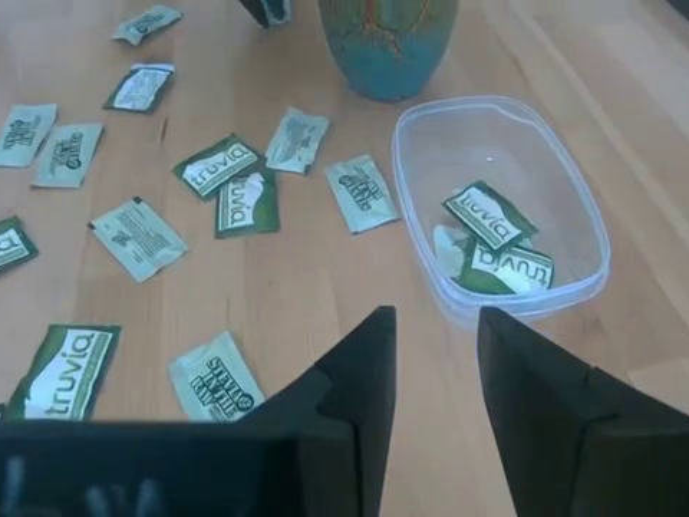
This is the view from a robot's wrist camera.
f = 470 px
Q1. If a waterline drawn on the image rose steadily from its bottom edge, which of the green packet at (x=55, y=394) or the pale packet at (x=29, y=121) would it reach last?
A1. The pale packet.

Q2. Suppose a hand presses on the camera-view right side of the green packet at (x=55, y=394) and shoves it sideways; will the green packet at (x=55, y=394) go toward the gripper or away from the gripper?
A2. Away from the gripper.

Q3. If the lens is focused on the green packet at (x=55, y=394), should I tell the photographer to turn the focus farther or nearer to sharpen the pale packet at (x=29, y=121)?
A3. Farther.

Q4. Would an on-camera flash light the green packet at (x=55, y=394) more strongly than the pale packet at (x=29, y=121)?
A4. Yes.

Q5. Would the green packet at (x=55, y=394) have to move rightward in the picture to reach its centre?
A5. Yes.

